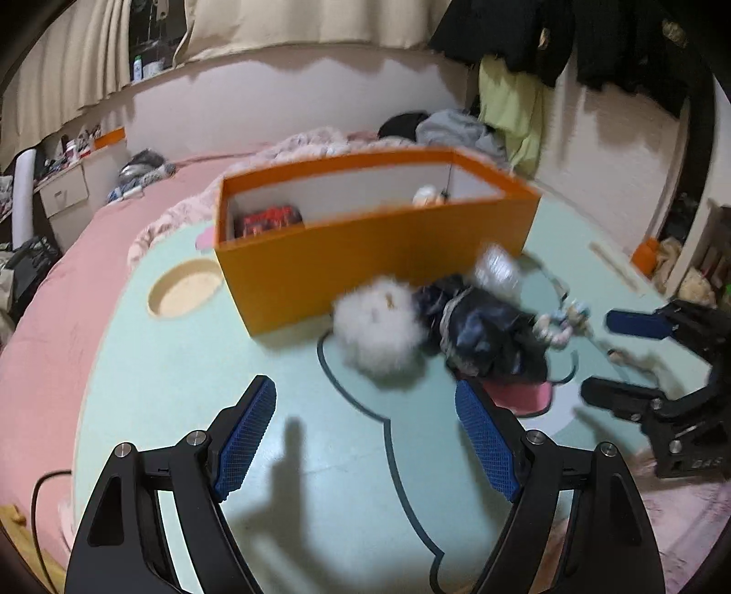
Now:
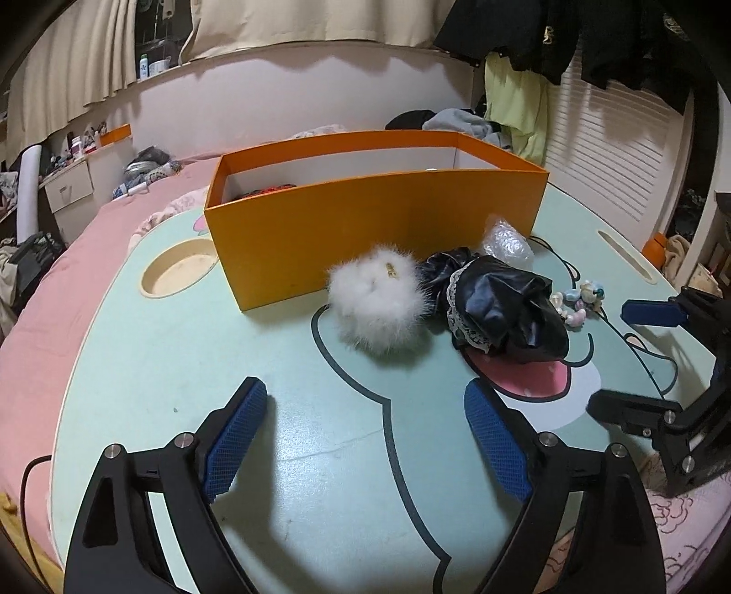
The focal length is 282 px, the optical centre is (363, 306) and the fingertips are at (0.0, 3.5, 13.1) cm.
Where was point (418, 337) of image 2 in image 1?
[415, 364]
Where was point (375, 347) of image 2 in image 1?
[377, 373]
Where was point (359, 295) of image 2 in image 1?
[361, 326]
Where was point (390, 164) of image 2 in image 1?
[387, 188]
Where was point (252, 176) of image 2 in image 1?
[253, 197]
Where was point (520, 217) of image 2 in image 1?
[512, 236]
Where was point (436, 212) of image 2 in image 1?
[432, 243]
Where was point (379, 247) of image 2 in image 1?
[378, 278]
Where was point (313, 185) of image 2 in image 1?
[319, 229]
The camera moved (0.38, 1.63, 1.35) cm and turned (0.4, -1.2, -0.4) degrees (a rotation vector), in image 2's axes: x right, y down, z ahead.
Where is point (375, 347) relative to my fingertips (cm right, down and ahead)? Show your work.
Same point in image 1: (377, 373)
Lens distortion: small
Corrected for the turn = (377, 373) rotated by (-0.4, 1.2, 0.4) degrees = (382, 375)
Disparity in y = 375 - 347 = 28 px
Pixels from centre = 375 - 306 = 69 px
Depth = (focal length × move down - pixels from centre × move ahead) / disparity = (282 × 1.63 - 69 × 1.35) / 28 = (459.66 - 93.15) / 28 = 366.51 / 28 = 13.1 cm
Right of the camera = (x - centre x) × depth / focal length = (375 - 363) × 13.1 / 282 = 0.6 cm
Down from the camera = (y - centre y) × depth / focal length = (347 - 306) × 13.1 / 282 = 1.9 cm
From the fingertips = (right, down, depth) - fingertips = (0.6, 1.9, 13.1) - (0.0, 3.5, 13.1) = (0.6, -1.6, 0.0) cm
Would the fingertips close on that exact spot? maybe
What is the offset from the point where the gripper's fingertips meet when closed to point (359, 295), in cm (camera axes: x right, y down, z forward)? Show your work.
Same point in image 1: (361, 326)
Lens distortion: small
Corrected for the turn = (361, 326) rotated by (-0.4, 1.2, 0.4) degrees = (367, 328)
Disparity in y = 328 - 295 = 33 px
Pixels from centre = 328 - 306 = 22 px
Depth = (focal length × move down - pixels from centre × move ahead) / disparity = (282 × 1.63 - 22 × 1.35) / 33 = (459.66 - 29.7) / 33 = 429.96 / 33 = 13.0 cm
Right of the camera = (x - centre x) × depth / focal length = (359 - 363) × 13.0 / 282 = -0.2 cm
Down from the camera = (y - centre y) × depth / focal length = (295 - 306) × 13.0 / 282 = -0.5 cm
From the fingertips = (right, down, depth) - fingertips = (-0.2, -0.5, 13.0) - (0.0, 3.5, 13.1) = (-0.2, -4.0, -0.1) cm
Would the fingertips close on that exact spot? no
